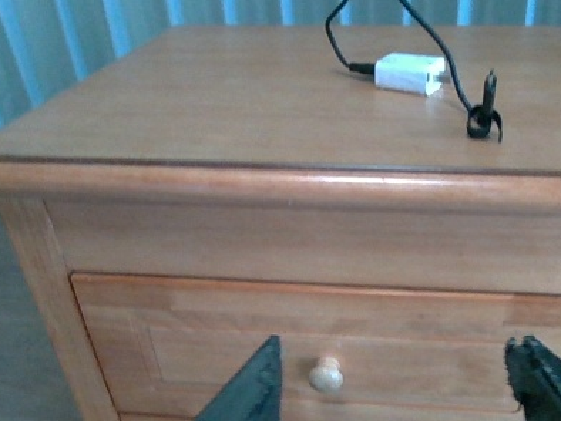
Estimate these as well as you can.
Input: Where along the depth axis is the point at (x=128, y=182), counting from the camera (millimetres)? Leave out the unit.
Output: 362
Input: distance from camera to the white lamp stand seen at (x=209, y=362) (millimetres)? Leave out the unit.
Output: No white lamp stand visible.
Input: How far does the point at (x=133, y=184) sit from the small white charger plug seen at (x=407, y=73) (millimetres)? Leave out the unit.
Output: 228
Input: how far between the drawer seen at (x=336, y=342) and the point at (x=46, y=171)
I need it in millimetres. Leave out the unit.
Output: 227
Input: What depth would a depth sensor at the camera report for the round pale knob (millimetres)? Leave out the unit.
Output: 415
